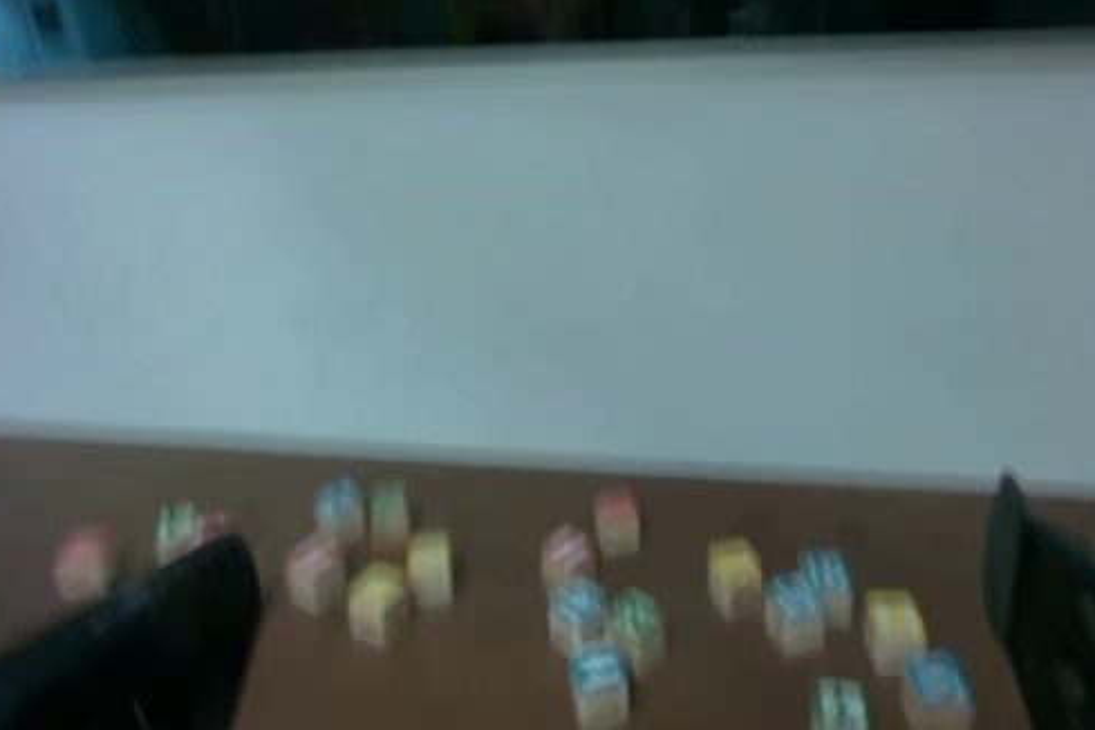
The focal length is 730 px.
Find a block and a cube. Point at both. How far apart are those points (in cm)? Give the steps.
Block: pixel (894, 630), depth ≈ 46.0 cm
Cube: pixel (596, 670), depth ≈ 43.2 cm
Gap across the image ≈ 18.9 cm
Depth gap = 46.0 - 43.2 = 2.8 cm
Distance = √(gap across the image² + depth gap²) = √(18.9² + 2.8²) = 19.1 cm
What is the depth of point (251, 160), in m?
0.654
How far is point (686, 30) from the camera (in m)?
0.614
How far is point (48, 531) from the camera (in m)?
0.638
